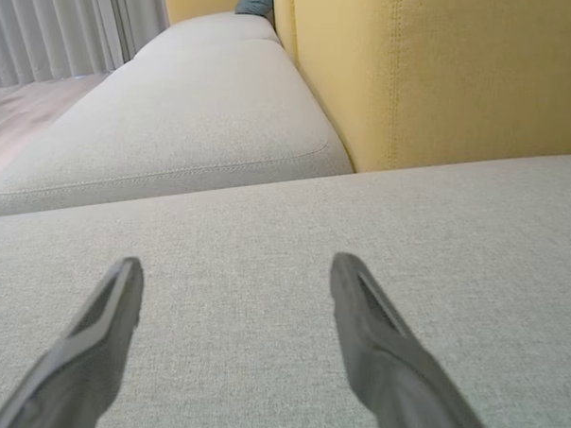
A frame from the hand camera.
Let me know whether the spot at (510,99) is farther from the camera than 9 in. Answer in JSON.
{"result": true}
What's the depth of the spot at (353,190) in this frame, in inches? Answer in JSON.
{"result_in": 17.1}
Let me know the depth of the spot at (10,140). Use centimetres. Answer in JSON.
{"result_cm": 214.4}
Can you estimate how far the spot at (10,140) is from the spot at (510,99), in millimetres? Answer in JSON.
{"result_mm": 2254}
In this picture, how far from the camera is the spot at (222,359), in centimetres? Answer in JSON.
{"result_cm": 24.7}
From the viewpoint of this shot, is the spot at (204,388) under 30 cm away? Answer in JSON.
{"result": true}
